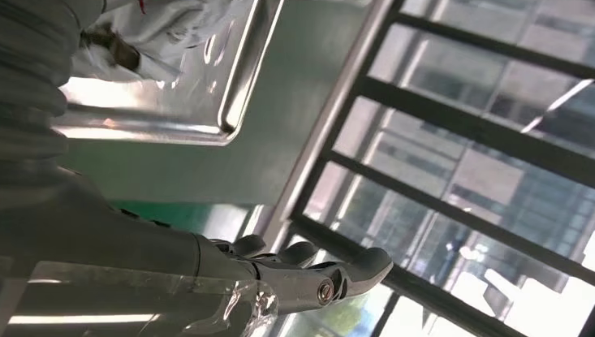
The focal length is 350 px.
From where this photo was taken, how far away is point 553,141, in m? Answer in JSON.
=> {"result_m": 2.05}
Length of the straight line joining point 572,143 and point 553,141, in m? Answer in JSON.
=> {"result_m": 0.10}
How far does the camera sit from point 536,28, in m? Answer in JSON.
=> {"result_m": 2.12}
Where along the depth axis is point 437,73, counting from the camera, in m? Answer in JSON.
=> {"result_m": 2.36}
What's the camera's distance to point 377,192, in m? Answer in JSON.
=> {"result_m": 2.44}
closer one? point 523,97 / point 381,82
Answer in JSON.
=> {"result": "point 523,97"}
